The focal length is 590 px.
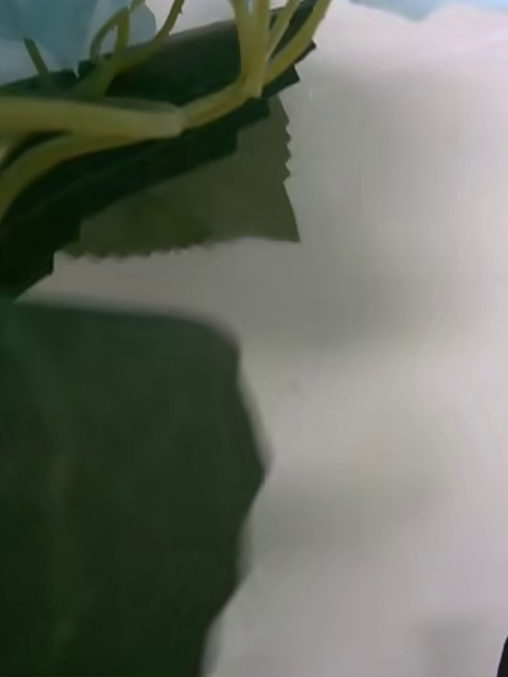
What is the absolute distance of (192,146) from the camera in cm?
13.0

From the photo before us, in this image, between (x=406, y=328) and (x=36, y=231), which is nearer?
(x=36, y=231)

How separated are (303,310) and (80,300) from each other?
0.163 feet

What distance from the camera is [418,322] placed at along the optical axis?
0.463 feet

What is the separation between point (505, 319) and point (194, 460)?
0.083 metres

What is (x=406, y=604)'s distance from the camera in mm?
142

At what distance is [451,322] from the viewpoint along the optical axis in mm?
143

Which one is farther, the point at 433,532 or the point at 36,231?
the point at 433,532

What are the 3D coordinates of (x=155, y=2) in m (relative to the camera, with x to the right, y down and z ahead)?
(-0.021, -0.072, 0.127)

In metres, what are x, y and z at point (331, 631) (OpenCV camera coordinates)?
(0.019, 0.071, 0.139)

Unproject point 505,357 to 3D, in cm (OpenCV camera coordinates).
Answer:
(6.2, 0.5, 14.5)

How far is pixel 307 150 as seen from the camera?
0.445 ft

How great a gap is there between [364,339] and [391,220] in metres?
0.028

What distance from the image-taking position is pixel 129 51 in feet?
0.394

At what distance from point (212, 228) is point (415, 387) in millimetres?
61

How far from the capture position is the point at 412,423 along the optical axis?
14.1cm

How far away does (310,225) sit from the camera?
13.6cm

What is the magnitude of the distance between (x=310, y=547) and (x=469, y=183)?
95mm

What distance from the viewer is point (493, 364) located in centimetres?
14.5
